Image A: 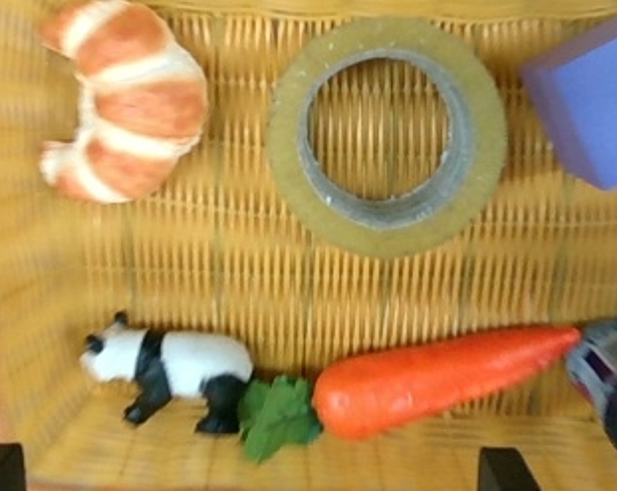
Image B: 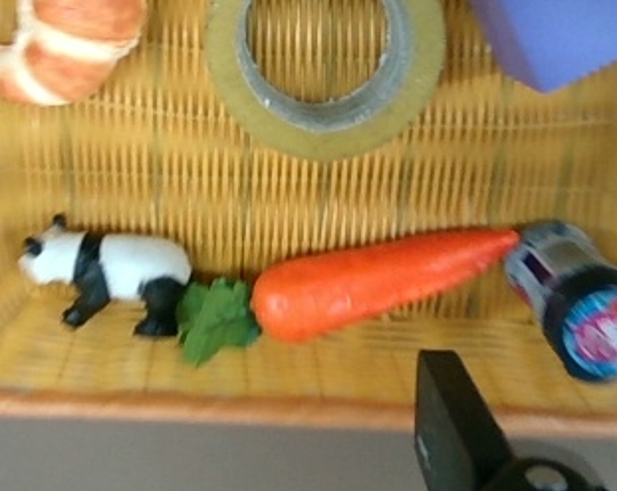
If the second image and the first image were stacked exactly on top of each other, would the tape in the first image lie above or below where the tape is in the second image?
Below.
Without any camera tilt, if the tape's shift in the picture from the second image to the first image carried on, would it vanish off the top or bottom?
Bottom.
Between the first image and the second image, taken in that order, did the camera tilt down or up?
Down.
